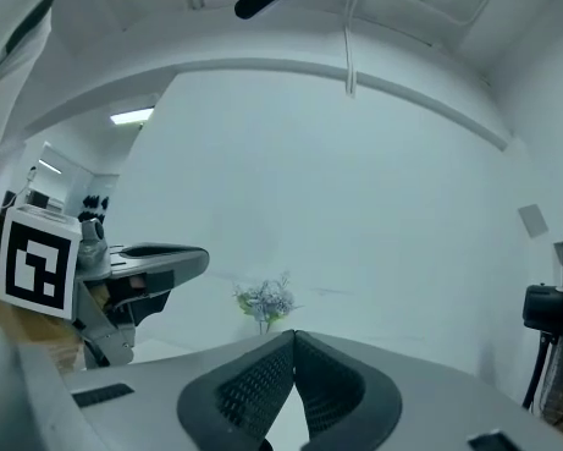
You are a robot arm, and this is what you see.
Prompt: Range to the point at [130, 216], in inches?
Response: 26.1 inches

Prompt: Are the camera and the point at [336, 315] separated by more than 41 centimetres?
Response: Yes

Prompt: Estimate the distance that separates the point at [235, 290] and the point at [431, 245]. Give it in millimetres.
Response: 790 millimetres

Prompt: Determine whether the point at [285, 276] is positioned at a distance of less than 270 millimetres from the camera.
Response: No

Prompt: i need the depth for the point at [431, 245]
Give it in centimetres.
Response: 62.2 centimetres

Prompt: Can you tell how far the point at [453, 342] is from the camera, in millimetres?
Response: 493 millimetres

